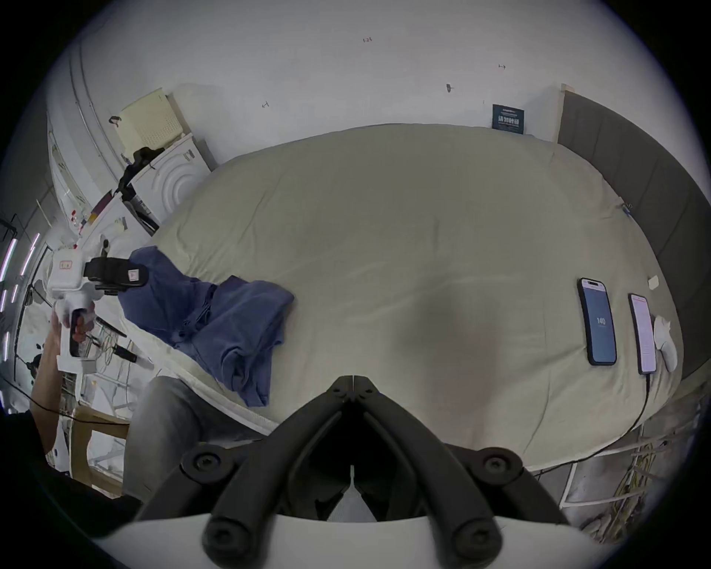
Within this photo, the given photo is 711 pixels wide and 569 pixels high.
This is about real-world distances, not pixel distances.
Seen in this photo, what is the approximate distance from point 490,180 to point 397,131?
1.677 feet

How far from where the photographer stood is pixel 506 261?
0.924ft

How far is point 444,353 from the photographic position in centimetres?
23.4

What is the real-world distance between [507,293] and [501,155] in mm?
545

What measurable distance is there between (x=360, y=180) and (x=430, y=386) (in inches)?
18.70

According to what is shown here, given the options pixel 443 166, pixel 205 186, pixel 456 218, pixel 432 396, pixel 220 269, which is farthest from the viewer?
pixel 205 186

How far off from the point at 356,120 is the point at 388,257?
0.986 metres

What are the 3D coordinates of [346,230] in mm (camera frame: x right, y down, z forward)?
(-18, -102, 387)

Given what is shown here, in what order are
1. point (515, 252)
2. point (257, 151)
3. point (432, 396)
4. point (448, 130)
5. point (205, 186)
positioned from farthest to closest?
point (257, 151), point (205, 186), point (448, 130), point (515, 252), point (432, 396)

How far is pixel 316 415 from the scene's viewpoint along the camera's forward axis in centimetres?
7.1

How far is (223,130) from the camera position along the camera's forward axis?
0.987m

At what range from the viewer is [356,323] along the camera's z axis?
0.281m

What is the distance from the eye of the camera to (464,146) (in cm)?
54.3

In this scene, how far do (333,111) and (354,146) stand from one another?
0.461m

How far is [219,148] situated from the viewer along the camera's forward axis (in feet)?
3.636

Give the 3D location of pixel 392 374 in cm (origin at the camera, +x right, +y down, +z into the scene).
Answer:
(4.4, 10.7, 23.4)

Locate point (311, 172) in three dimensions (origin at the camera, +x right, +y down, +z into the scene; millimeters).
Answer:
(-138, -351, 586)

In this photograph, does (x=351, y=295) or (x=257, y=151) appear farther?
(x=257, y=151)

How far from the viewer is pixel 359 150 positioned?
0.630 metres

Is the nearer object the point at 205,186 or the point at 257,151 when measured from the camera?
the point at 205,186

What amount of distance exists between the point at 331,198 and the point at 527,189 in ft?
1.595

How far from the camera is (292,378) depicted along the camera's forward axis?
0.257 metres

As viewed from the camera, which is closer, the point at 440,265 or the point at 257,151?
the point at 440,265
